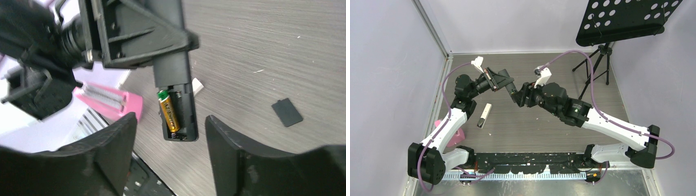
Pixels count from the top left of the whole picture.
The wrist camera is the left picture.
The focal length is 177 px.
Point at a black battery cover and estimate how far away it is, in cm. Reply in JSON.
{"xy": [287, 111], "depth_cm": 38.1}
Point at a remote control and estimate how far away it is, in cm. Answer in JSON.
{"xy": [176, 69], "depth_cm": 16.4}
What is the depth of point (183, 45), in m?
0.149
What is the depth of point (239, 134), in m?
0.101
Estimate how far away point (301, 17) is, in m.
0.443
